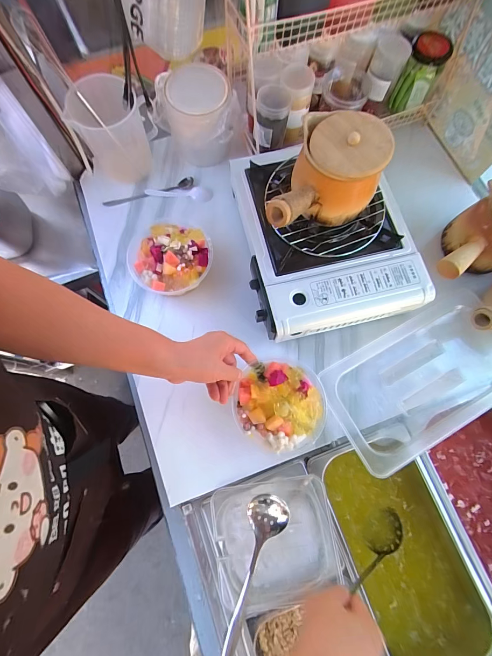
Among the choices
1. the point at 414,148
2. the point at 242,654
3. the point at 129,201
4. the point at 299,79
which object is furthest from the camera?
the point at 414,148

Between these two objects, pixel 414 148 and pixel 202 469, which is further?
pixel 414 148

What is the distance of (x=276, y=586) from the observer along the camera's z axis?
1.474 ft

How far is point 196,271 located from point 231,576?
467mm

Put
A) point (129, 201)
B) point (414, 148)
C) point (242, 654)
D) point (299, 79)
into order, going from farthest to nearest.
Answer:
point (414, 148)
point (129, 201)
point (299, 79)
point (242, 654)

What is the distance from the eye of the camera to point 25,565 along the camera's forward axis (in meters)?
0.209

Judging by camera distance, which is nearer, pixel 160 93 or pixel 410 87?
pixel 160 93

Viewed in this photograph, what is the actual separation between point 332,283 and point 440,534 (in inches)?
16.97

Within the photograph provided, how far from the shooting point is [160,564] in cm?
119.6

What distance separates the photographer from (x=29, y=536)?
0.217 meters

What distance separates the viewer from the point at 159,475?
47.5cm

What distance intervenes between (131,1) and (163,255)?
329 millimetres

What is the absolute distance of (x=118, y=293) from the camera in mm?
566

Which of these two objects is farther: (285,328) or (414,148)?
(414,148)

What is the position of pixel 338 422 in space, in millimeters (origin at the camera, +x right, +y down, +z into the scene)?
(147, 150, 480)

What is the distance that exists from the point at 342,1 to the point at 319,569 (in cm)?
86.4

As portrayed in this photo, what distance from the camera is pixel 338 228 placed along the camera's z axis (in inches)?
19.05

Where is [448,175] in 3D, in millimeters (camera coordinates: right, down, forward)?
(444, -335, 664)

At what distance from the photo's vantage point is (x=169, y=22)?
393 millimetres

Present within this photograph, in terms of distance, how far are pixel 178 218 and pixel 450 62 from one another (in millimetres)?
621

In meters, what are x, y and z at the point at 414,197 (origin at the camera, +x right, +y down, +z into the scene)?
(0.384, -0.296, 0.689)

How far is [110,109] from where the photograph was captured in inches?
19.84

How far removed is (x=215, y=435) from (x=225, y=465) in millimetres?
48
